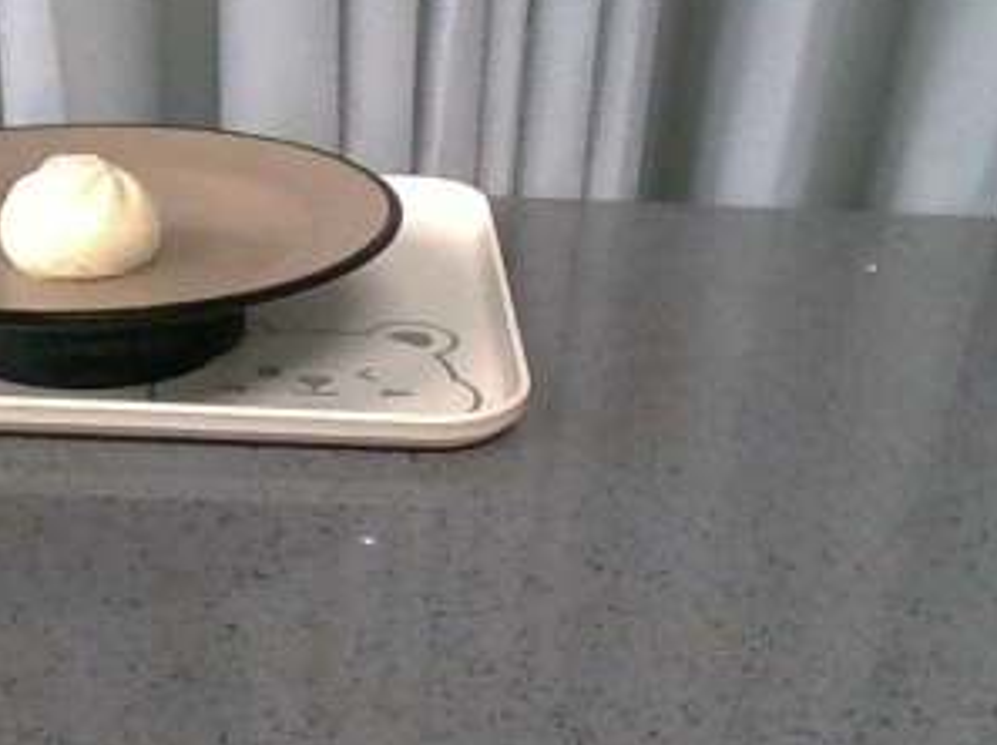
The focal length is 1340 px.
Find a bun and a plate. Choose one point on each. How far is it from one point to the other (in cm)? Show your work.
Bun: at (82, 216), depth ≈ 46.5 cm
Plate: at (283, 223), depth ≈ 51.9 cm
Difference across the image ≈ 7.0 cm
Depth difference = 51.9 − 46.5 = 5.4 cm
Straight-line distance = √(difference across the image² + depth difference²) = √(7.0² + 5.4²) = 8.8 cm
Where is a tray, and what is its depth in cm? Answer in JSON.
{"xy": [381, 384], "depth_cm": 46.7}
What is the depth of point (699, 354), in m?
0.508
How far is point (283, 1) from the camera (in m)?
0.635
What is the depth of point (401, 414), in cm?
42.4
